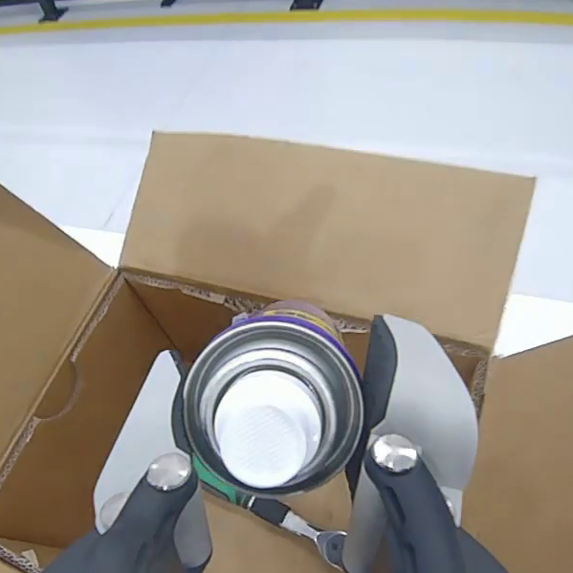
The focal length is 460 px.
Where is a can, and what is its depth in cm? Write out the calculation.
Pixel: (273, 402)
Opposite edges: (188, 439), (358, 369)
Span in the image = √((358 − 188)² + (439 − 369)²) = 184 px
True span ≈ 4.1 cm
Depth = focal length × true span ÷ span in the image = 460 × 4.1 ÷ 184 = 10.2 cm
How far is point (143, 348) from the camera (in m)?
0.446
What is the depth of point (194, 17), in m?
2.194
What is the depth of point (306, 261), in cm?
34.5
